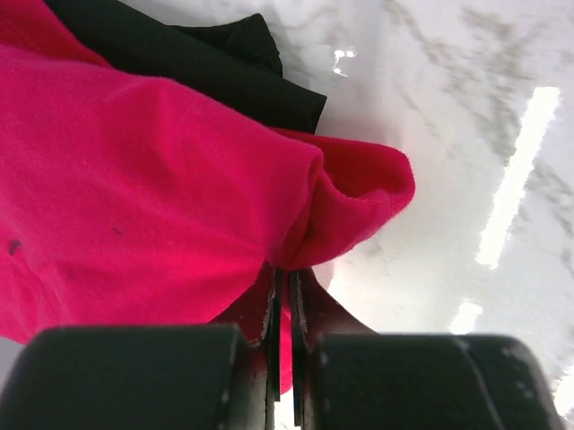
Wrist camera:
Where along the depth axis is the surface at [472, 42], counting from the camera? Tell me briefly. It's about 10.5 cm away.
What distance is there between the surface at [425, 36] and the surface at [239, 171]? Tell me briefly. About 7.4 cm, straight-line.
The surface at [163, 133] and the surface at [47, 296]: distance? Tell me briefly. It comes to 12.7 cm.
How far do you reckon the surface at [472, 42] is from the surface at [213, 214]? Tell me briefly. About 10.5 cm apart.
